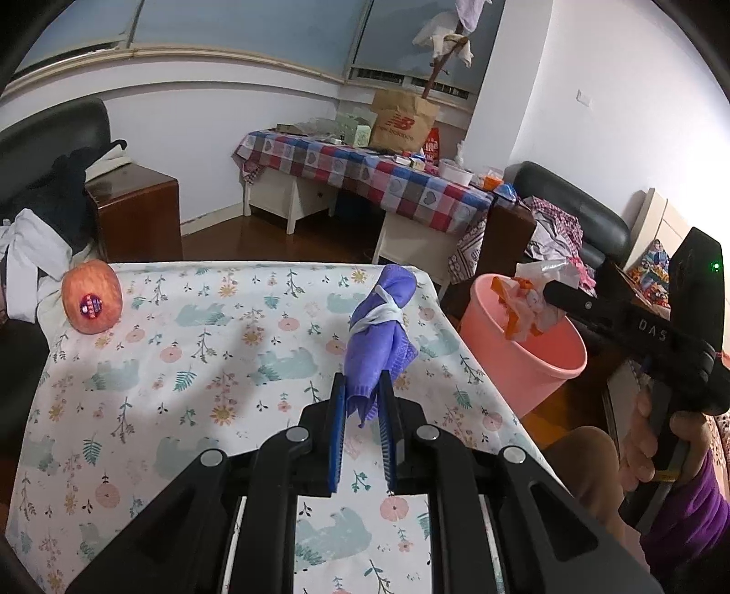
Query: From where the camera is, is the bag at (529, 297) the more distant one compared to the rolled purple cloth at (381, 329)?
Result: Yes.
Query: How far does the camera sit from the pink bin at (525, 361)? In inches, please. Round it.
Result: 12
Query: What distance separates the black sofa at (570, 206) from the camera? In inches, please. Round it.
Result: 44
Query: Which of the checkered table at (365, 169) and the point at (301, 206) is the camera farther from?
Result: point at (301, 206)
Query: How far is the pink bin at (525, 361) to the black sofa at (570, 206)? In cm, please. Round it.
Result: 138
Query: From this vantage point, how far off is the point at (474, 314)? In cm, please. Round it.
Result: 36
